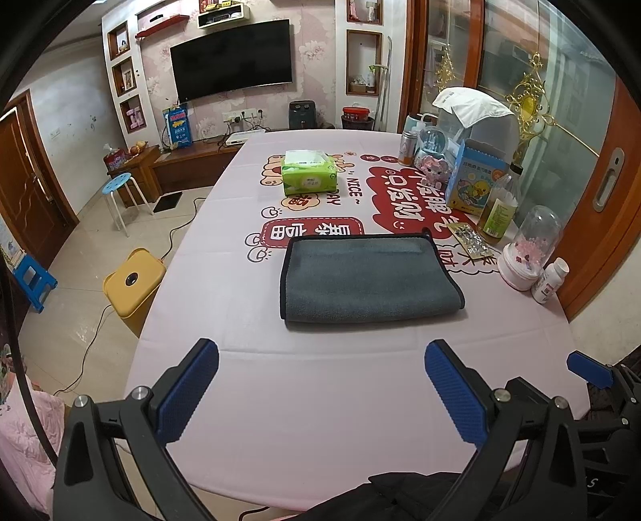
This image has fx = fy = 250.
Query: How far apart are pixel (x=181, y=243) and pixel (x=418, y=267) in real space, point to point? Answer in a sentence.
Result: Measured point to point, pixel (x=181, y=243) and pixel (x=418, y=267) are 50.4 centimetres apart.
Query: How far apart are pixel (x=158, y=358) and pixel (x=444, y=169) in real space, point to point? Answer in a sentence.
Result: Measured point to point, pixel (x=158, y=358) and pixel (x=444, y=169) are 80.1 centimetres apart.
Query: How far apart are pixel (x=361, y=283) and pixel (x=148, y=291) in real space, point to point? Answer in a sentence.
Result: Measured point to point, pixel (x=361, y=283) and pixel (x=148, y=291) are 82.0 centimetres apart.
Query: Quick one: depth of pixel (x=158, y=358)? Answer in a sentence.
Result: From the lens, pixel (x=158, y=358) is about 32.3 centimetres away.
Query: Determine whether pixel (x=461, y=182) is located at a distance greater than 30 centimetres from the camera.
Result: yes
